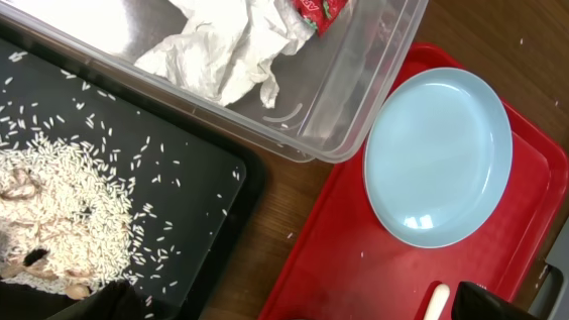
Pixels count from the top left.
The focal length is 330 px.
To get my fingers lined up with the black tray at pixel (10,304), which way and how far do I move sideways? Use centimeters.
22.0 centimeters to the left
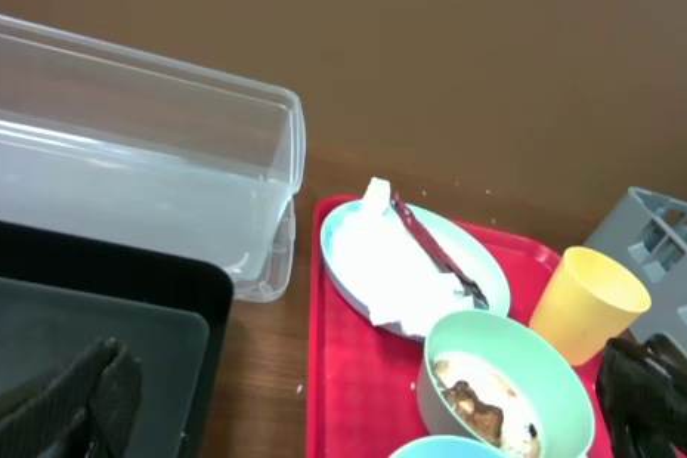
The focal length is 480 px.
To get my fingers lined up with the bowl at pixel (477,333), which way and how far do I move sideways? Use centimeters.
8.3 centimeters to the right
